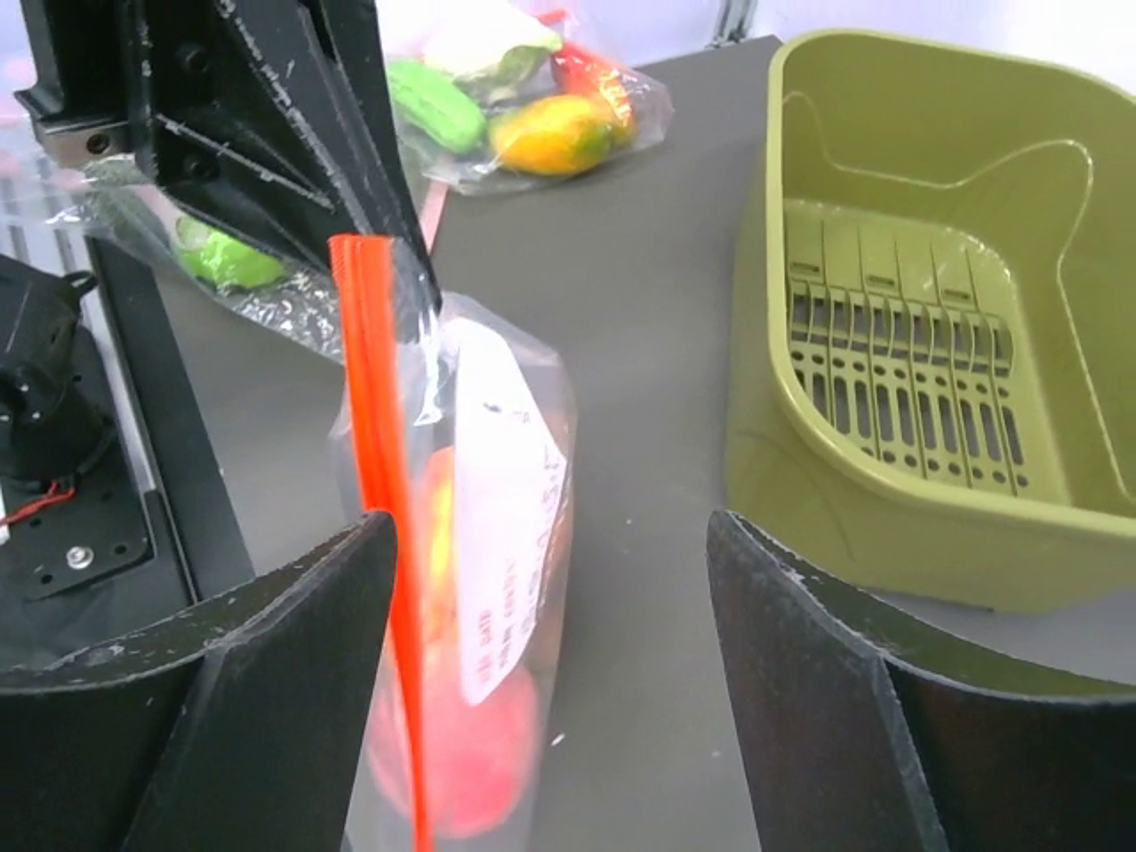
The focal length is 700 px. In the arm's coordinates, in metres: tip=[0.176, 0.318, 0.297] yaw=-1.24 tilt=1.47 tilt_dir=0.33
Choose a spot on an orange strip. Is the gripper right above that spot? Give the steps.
Orange strip: pixel (361, 258)
Spot straight below the gripper: (523, 658)
Gap right in the picture ≈ -0.046 m
Gap up in the picture ≈ 0.053 m
Picture right, in the arm's axes = (cos(yaw), sin(yaw)) = (cos(-1.24), sin(-1.24)) = (0.325, -0.946)
Picture up, in the arm's axes = (-sin(yaw), cos(yaw)) = (0.946, 0.325)
Move = gap right * picture right + gap up * picture up = -0.046 * (0.325, -0.946) + 0.053 * (0.946, 0.325) = (0.035, 0.061) m
Goal = tip + move = (0.176, 0.318) + (0.035, 0.061) = (0.211, 0.379) m
Length of the move = sqrt(0.035^2 + 0.061^2) = 0.070 m
Lined up (within 0.02 m)? 0.070 >= 0.02, so no
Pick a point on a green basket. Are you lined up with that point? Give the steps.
Green basket: pixel (945, 451)
Spot straight below the gripper: (523, 658)
Gap right in the picture ≈ 0.300 m
Gap up in the picture ≈ 0.197 m
Picture right, in the arm's axes = (cos(yaw), sin(yaw)) = (cos(-1.24), sin(-1.24)) = (0.325, -0.946)
Picture up, in the arm's axes = (-sin(yaw), cos(yaw)) = (0.946, 0.325)
Move = gap right * picture right + gap up * picture up = 0.300 * (0.325, -0.946) + 0.197 * (0.946, 0.325) = (0.284, -0.220) m
Goal = tip + move = (0.176, 0.318) + (0.284, -0.220) = (0.460, 0.098) m
Length of the move = sqrt(0.284^2 + (-0.220)^2) = 0.359 m
Lined up (within 0.02 m)? 0.359 >= 0.02, so no
